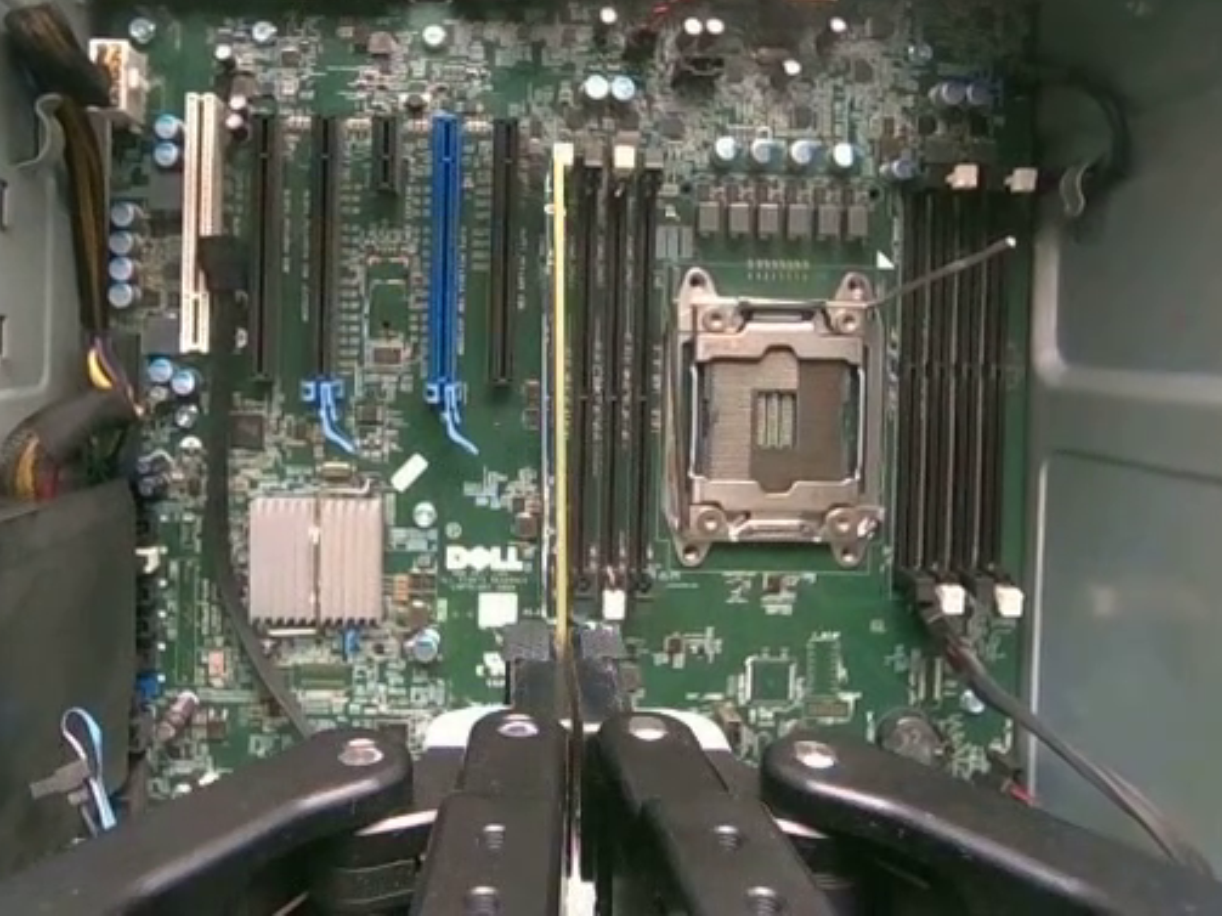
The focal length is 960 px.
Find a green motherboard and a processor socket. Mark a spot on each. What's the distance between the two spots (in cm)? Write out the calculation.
Green motherboard: pixel (778, 156), depth ≈ 33.3 cm
Processor socket: pixel (773, 380), depth ≈ 33.1 cm
Difference in the image plane ≈ 7.8 cm
Depth difference = 33.3 − 33.1 = 0.2 cm
Straight-line distance = √(difference in the image plane² + depth difference²) = √(7.8² + 0.2²) = 7.8 cm
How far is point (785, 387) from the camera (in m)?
0.33
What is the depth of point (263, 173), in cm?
32.1
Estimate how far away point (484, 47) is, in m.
0.33
